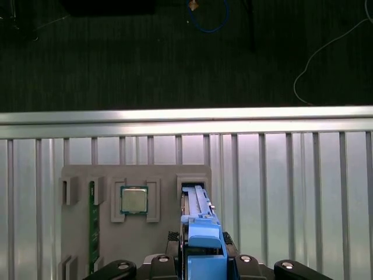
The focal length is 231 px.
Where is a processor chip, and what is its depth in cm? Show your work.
Location: (135, 200)
Opposite edges: (134, 186), (134, 214)
Size in the image = 214 - 186 = 28 px
Physical size ~ 3.7 cm
Depth = focal length * physical size / size in the image = 231 * 3.7 / 28 = 30.5 cm
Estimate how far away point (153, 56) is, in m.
1.129
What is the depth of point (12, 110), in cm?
110.6
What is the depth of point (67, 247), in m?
0.313
